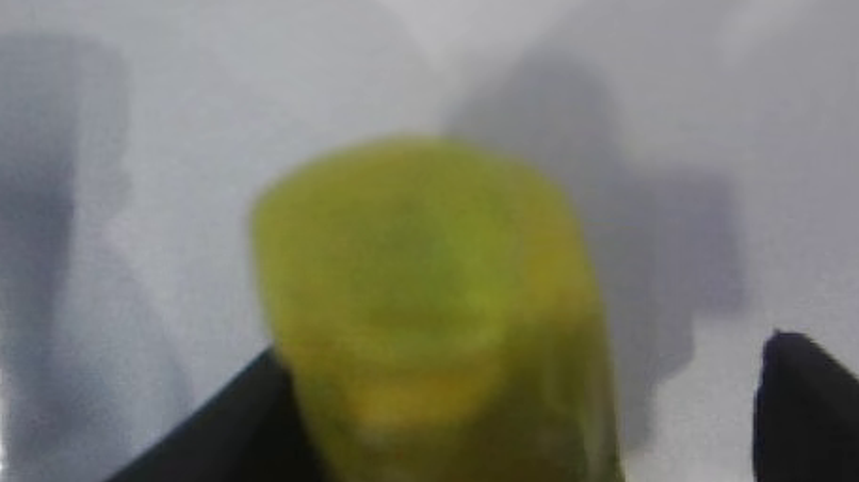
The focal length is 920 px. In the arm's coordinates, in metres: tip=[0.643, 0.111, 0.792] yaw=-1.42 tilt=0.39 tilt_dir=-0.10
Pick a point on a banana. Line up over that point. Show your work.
Banana: pixel (449, 377)
Where the gripper would land: (541, 401)
Error right in the image: about -0.012 m
Error up in the image: about 0.007 m
Image right, in the arm's axes = (cos(yaw), sin(yaw)) = (cos(-1.42), sin(-1.42)) = (0.150, -0.989)
Image up, in the arm's axes = (-sin(yaw), cos(yaw)) = (0.989, 0.150)
Move = error right * image right + error up * image up = -0.012 * (0.150, -0.989) + 0.007 * (0.989, 0.150) = (0.005, 0.013) m
New position = tip + move = (0.643, 0.111) + (0.005, 0.013) = (0.648, 0.124) m
Length of the move = sqrt(0.005^2 + 0.013^2) = 0.014 m
Already lined up (within 0.02 m)? 0.014 < 0.02, so yes
